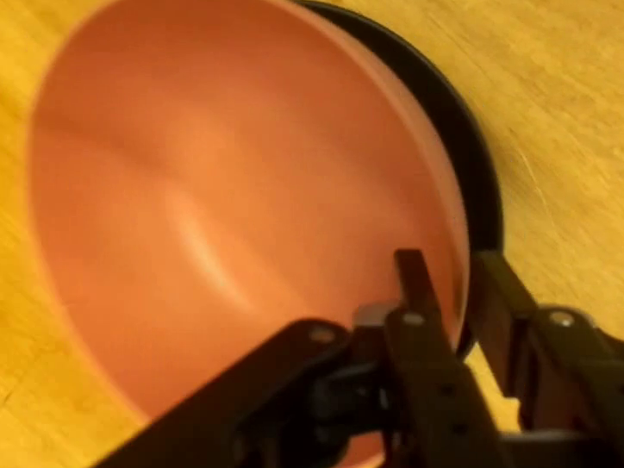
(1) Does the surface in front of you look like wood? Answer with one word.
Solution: Yes
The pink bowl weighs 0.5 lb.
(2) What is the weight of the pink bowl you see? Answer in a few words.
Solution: 0.5 lb
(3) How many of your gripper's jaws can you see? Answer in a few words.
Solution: Two jaws
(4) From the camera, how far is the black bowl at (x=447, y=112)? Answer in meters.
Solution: 0.245 meters
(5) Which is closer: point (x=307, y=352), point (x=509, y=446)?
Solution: Point (x=509, y=446)
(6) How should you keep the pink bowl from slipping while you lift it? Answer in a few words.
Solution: Grip its rim firmly
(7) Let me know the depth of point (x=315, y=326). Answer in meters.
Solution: 0.121 meters
